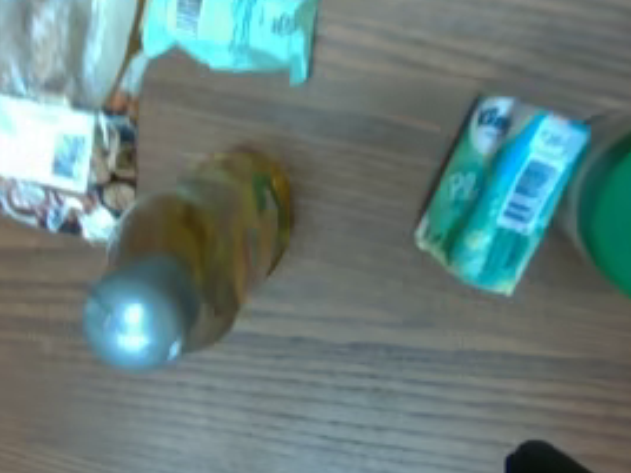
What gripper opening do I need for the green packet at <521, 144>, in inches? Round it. 2in
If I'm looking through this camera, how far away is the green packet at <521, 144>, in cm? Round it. 29cm
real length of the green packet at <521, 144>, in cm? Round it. 7cm
